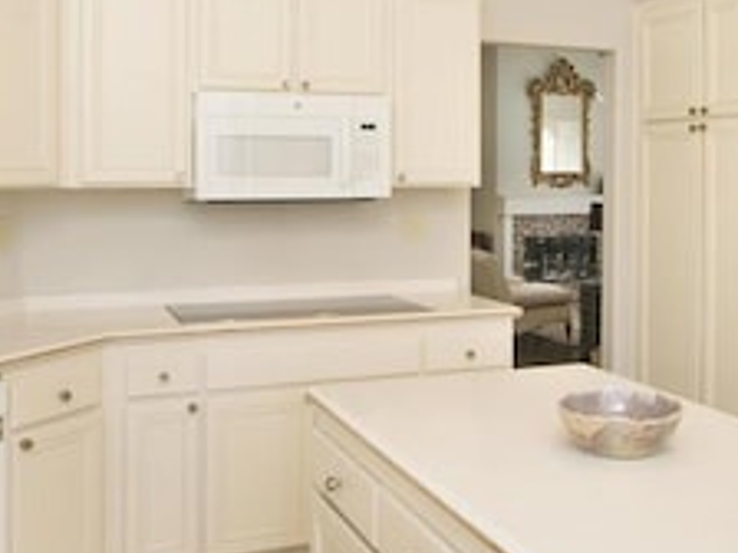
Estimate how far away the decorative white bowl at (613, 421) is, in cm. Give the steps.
Edge pixels: (560, 418), (681, 418)
Physical size: about 23.0 cm
Apparent size = 681 - 560 = 121 px
Focal length: about 950 px
Distance = focal length * physical size / apparent size = 950 * 23.0 / 121 = 180.6 cm
